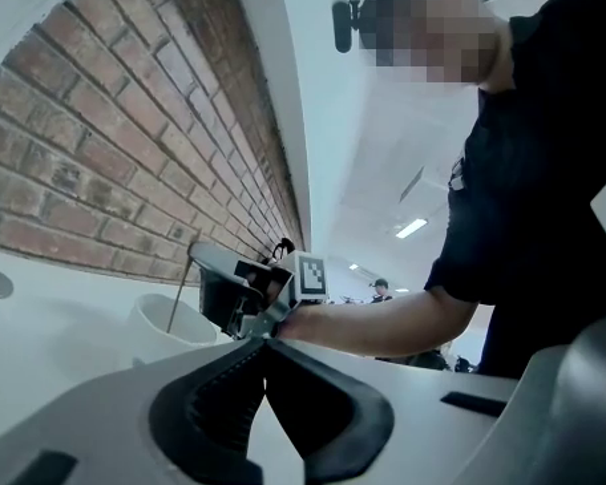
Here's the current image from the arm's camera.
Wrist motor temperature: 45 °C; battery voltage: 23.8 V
What is the depth value of point (279, 89)?
0.53 m
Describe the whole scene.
A person in a dark short-sleeved top, with their face blurred out, stands at the right and reaches across a pale surface, holding a device with a black-and-white square marker on it. A white cup with a thin brown stick-like object stands at the left in front of a brick wall. Black gripper fingers fill the bottom of the view, and other people and ceiling lights can be seen in the background.
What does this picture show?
A fisheye view over a black gripper shows a person in a dark short-sleeved top reaching toward a white cup with a thin stick-like object in it, next to a brick wall.
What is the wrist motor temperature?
45 °C
Checking: how far is point (383, 93) from my camera right now?
1.95 m
Which object has the greater depth, the spoon handle at (176, 304) or point (350, 229)?
Point (350, 229)
